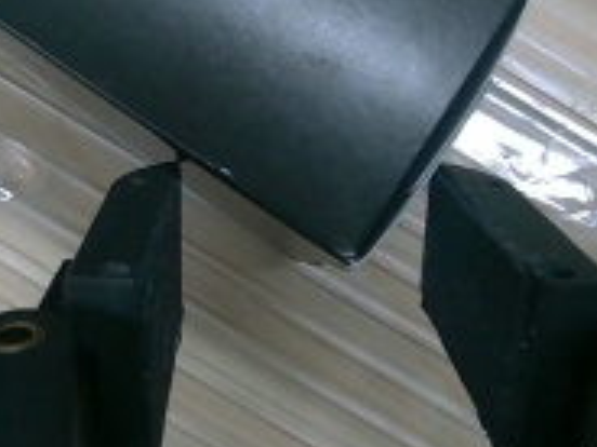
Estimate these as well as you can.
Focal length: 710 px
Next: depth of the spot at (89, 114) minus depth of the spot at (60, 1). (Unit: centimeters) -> About 3.8 centimeters further away.
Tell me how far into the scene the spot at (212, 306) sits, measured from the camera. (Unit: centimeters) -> 15.2 centimeters.
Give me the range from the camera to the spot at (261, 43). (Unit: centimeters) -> It's roughly 11.4 centimeters from the lens.
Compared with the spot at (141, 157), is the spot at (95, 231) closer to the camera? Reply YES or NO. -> YES.
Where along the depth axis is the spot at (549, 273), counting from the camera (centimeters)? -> Approximately 7.6 centimeters.
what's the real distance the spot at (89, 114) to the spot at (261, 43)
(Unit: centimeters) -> Roughly 5.3 centimeters in a straight line.
